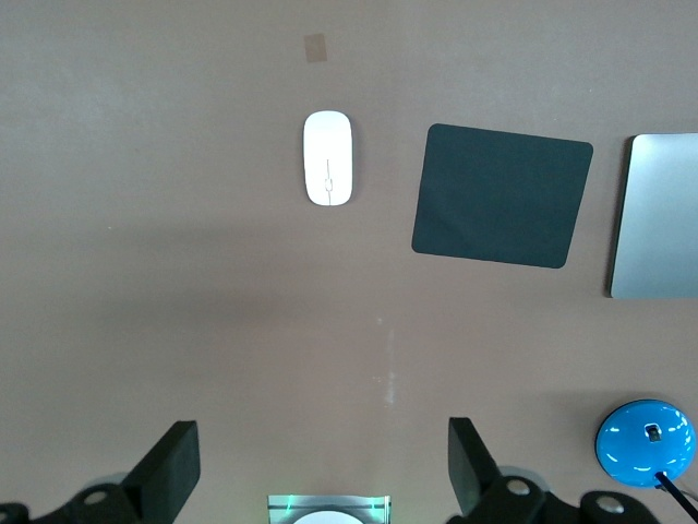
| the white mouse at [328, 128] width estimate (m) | 0.057 |
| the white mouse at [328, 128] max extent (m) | 0.113 |
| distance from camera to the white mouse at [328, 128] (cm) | 50.7 |
